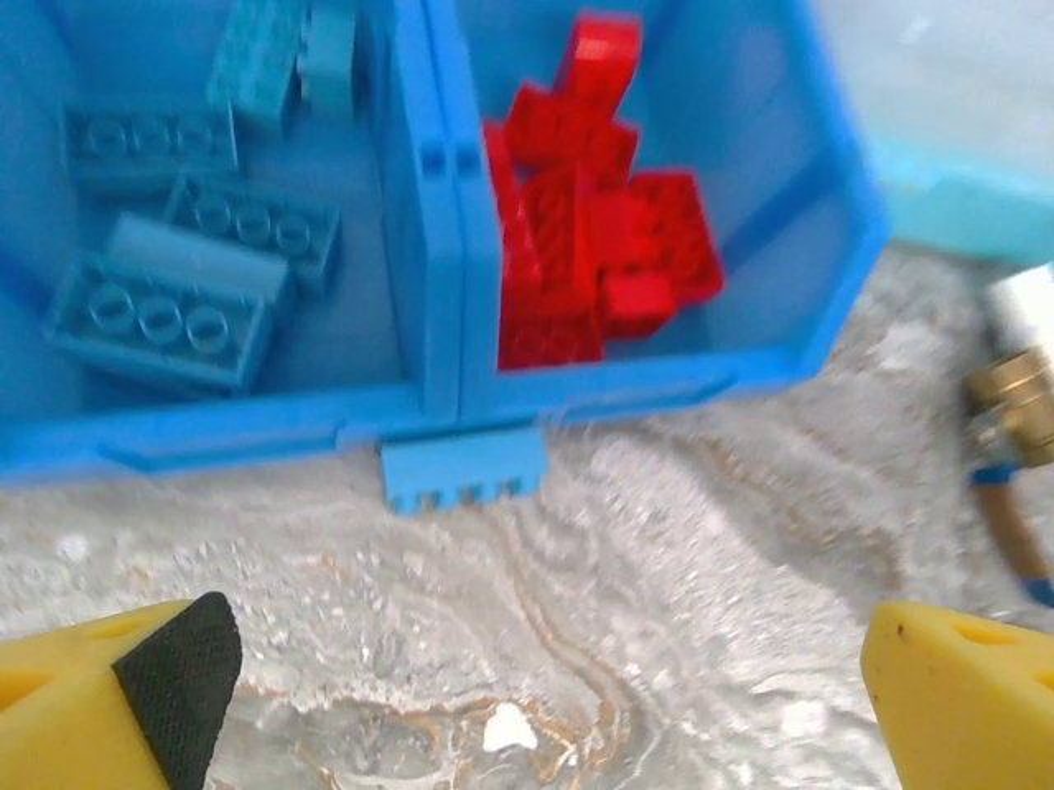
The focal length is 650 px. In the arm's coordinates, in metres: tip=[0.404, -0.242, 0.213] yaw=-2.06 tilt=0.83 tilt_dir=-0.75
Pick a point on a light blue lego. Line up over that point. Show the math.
Light blue lego: at (125, 147)
Going straight down, the gripper lands at: (424, 633)
Error right in the image ≈ -0.134 m
Error up in the image ≈ 0.185 m
Image right, in the arm's axes = (cos(yaw), sin(yaw)) = (cos(-2.06), sin(-2.06)) = (-0.470, -0.883)
Image up, in the arm's axes = (-sin(yaw), cos(yaw)) = (0.883, -0.470)
Move = error right * image right + error up * image up = -0.134 * (-0.470, -0.883) + 0.185 * (0.883, -0.470) = (0.226, 0.031) m
New position = tip + move = (0.404, -0.242) + (0.226, 0.031) = (0.630, -0.211) m
Distance to move = sqrt(0.226^2 + 0.031^2) = 0.228 m
Lined up already (within 0.02 m)? 0.228 >= 0.02, so no
